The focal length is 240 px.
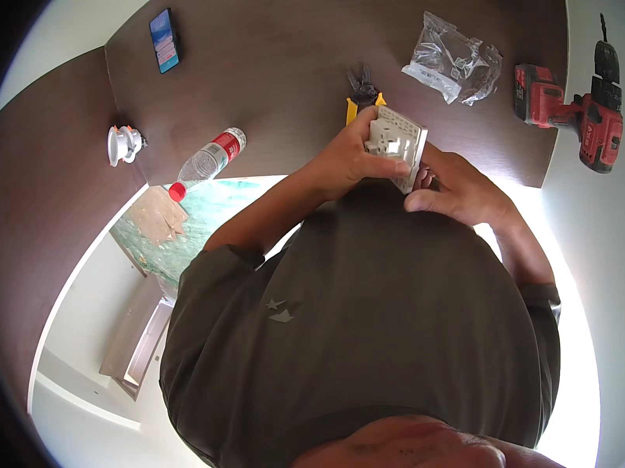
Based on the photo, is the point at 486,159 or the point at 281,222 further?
the point at 486,159

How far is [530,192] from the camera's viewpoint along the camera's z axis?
37.0cm

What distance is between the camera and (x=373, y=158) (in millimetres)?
234

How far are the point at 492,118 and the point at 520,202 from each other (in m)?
0.203

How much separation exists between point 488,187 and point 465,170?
37 mm

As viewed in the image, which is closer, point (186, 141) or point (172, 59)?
point (172, 59)

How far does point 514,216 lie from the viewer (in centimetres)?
20.9

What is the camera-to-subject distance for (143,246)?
316.9 centimetres

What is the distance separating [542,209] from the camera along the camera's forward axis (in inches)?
13.84

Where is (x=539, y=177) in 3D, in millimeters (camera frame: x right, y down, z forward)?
(506, -126, 344)

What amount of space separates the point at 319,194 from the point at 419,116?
0.264m

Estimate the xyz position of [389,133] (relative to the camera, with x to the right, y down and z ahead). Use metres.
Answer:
(0.082, -0.110, 0.235)

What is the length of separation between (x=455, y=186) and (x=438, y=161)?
35 mm

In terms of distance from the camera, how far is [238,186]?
170.3 centimetres

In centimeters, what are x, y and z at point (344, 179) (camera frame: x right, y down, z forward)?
(3.5, -6.1, 26.1)

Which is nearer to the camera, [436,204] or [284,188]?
[436,204]

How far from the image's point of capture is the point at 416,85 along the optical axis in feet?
1.079

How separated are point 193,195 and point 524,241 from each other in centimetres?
214.7

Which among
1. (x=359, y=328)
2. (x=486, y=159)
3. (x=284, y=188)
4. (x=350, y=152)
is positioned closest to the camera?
(x=359, y=328)

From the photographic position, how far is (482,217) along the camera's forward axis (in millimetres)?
216

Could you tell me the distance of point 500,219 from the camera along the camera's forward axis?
209 millimetres

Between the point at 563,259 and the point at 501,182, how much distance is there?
22.5cm

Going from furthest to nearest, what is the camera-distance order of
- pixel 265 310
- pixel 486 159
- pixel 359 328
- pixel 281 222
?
pixel 486 159 → pixel 281 222 → pixel 265 310 → pixel 359 328
